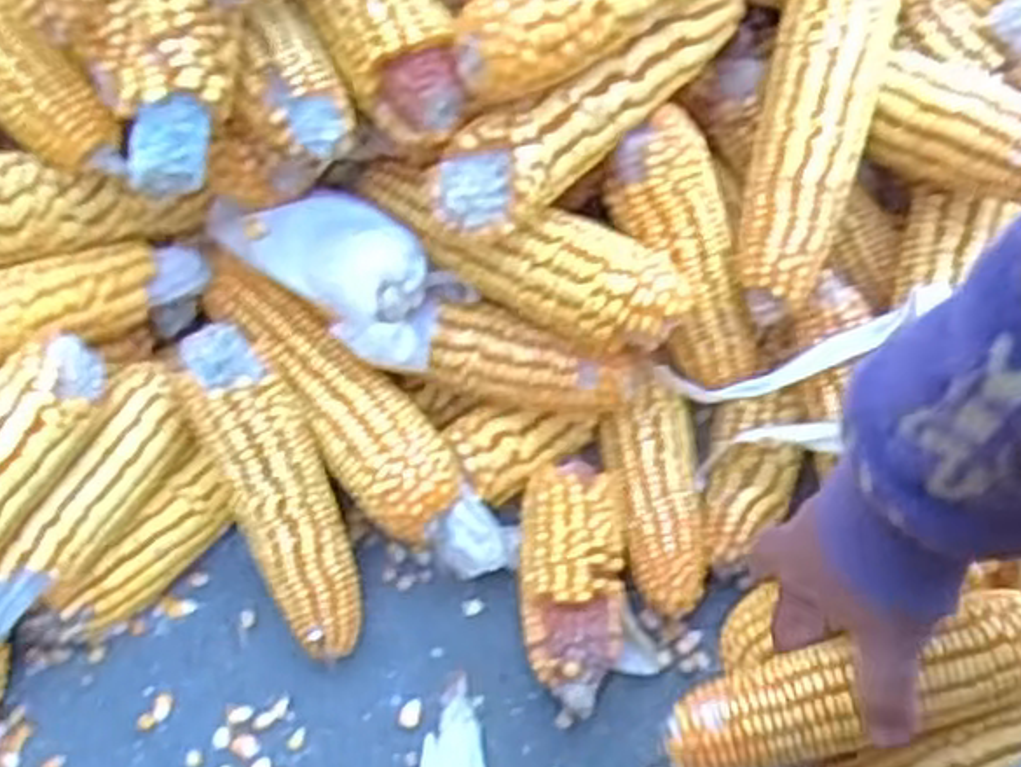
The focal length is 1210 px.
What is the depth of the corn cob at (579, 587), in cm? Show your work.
Edges: (574, 460), (574, 717)
Actual size ≈ 12.8 cm
Size in pixels = 717 − 460 = 257 px
Depth = focal length × actual size / size in pixels = 1210 × 12.8 / 257 = 60.3 cm
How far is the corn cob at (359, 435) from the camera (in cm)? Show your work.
Edges: (223, 250), (470, 579)
Actual size ≈ 20.5 cm
Size in pixels = √((470 − 223)² + (579 − 250)²) = 411 px
Depth = focal length × actual size / size in pixels = 1210 × 20.5 / 411 = 60.4 cm
